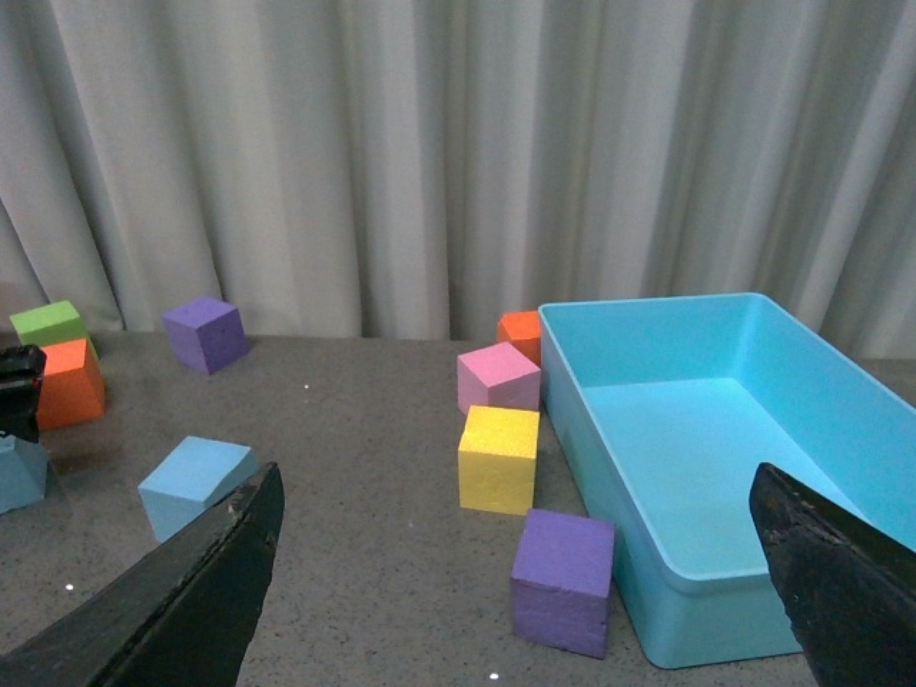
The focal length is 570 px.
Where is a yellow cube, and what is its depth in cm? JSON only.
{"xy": [497, 450], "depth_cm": 42.6}
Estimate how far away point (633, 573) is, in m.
0.352
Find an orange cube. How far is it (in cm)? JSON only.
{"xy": [72, 400], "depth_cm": 55.7}
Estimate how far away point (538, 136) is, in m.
0.605
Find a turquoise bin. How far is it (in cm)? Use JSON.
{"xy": [673, 394], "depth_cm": 60.2}
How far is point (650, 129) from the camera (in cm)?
59.0
